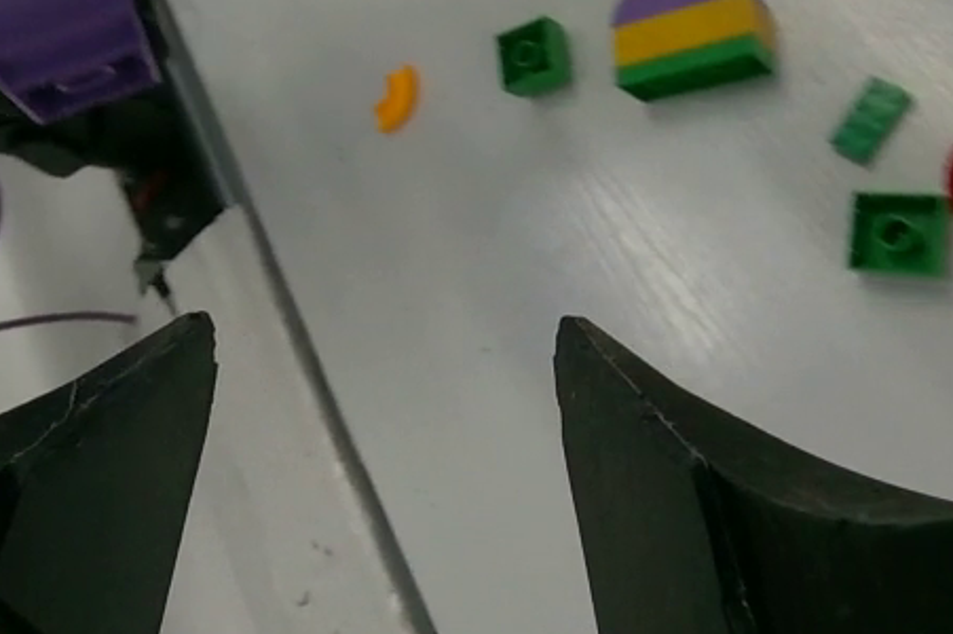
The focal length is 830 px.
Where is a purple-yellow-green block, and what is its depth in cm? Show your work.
Location: (694, 28)
Edge pixels: (615, 43), (765, 9)
Size in pixels = √((765 - 615)² + (43 - 9)²) = 154 px
Actual size ≈ 6.6 cm
Depth = focal length · actual size / size in pixels = 830 · 6.6 / 154 = 35.6 cm
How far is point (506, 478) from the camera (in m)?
0.435
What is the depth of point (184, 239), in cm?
61.7
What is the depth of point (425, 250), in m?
0.484
